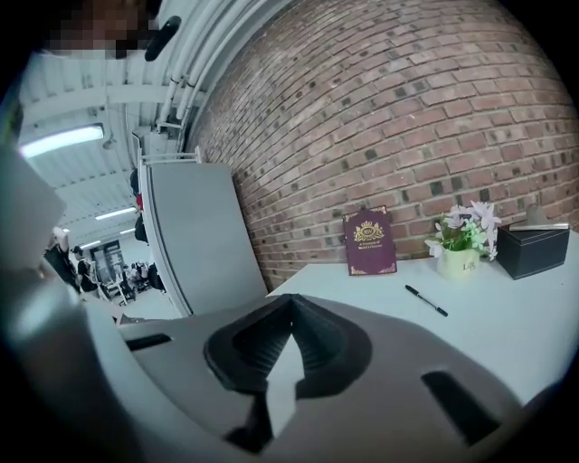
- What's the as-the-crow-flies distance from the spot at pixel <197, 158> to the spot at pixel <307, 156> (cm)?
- I'd say 124.2 cm.
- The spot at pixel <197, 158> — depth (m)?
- It's about 1.144 m away.
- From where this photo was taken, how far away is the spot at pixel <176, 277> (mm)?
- Approximately 525 mm.
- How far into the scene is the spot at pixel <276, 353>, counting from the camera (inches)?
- Depth: 3.1 in.
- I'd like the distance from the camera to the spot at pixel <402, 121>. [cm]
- I'd estimate 30.8 cm.
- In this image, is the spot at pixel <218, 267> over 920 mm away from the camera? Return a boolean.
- false
